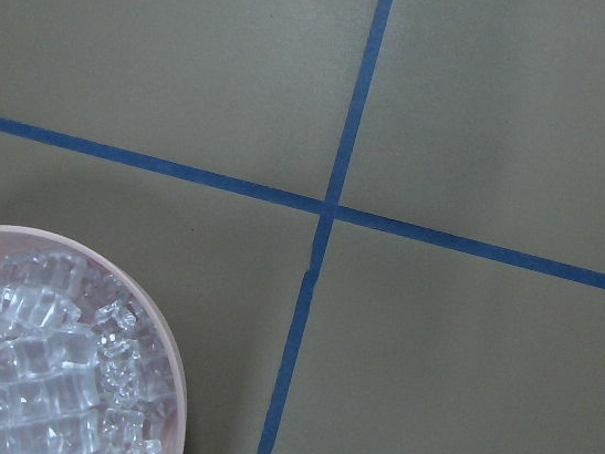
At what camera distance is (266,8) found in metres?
0.371

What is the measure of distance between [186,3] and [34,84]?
12.5 cm

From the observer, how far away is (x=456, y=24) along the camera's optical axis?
36.9 cm

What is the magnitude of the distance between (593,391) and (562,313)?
0.056m

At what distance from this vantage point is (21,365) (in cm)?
29.7

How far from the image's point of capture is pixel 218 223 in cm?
36.1

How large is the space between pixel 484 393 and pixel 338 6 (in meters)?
0.291

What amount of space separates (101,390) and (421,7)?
1.098 ft

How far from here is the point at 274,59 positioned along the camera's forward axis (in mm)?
369

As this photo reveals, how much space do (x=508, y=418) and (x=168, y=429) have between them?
0.737ft

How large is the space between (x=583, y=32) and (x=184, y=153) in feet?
0.979

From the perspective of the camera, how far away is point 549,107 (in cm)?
36.4

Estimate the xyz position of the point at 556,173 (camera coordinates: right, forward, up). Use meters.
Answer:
(0.178, 0.361, 0.038)

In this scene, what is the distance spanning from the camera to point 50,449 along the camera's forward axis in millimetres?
295

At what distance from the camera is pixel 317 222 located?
0.361 metres

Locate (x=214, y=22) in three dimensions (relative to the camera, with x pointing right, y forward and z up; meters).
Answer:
(-0.065, 0.371, 0.149)

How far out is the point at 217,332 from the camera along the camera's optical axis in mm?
356

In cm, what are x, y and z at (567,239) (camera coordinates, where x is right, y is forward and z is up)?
(18.4, 35.8, -0.9)
